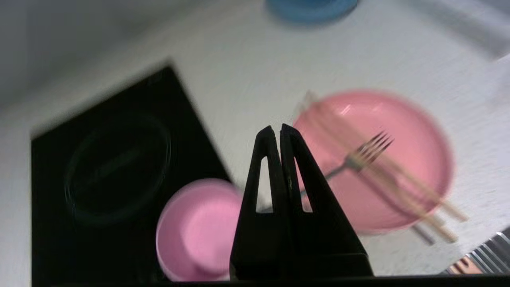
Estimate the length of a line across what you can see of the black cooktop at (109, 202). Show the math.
Physical span: about 32.5 cm
Edges: (32, 243), (213, 149)
Span in the image = sqrt((213 - 32)^2 + (243 - 149)^2) = 204 px
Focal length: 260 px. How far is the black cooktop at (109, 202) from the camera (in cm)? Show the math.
Depth = focal length * physical span / span in the image = 260 * 32.5 / 204 = 41.4 cm
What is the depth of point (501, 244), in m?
0.282
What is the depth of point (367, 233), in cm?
31.0
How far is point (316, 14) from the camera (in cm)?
51.7
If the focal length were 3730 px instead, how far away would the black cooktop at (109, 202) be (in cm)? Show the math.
Depth = focal length * physical span / span in the image = 3730 * 32.5 / 204 = 594.2 cm
